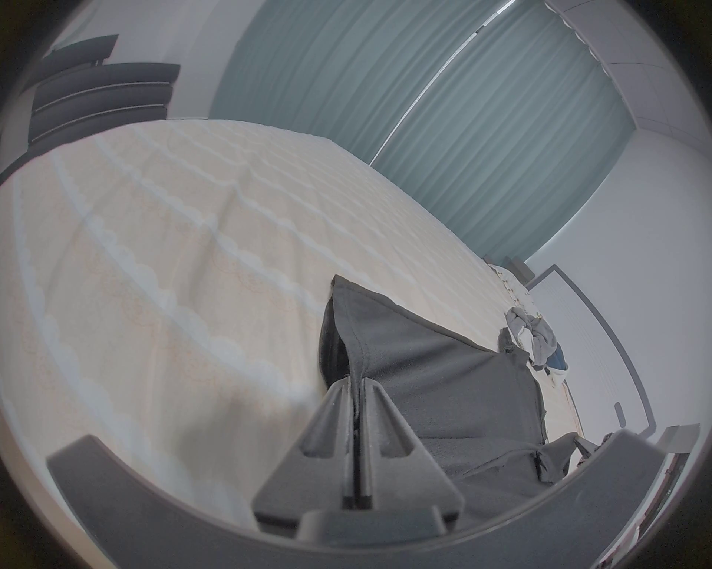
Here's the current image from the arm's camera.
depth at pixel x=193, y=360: 8.7 centimeters
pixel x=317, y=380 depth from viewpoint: 12.8 centimeters
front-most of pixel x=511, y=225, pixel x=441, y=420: pixel x=441, y=420
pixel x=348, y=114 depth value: 113.3 centimeters
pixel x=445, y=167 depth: 124.2 centimeters
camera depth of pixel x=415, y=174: 132.7 centimeters
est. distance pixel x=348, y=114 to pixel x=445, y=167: 83.2 centimeters
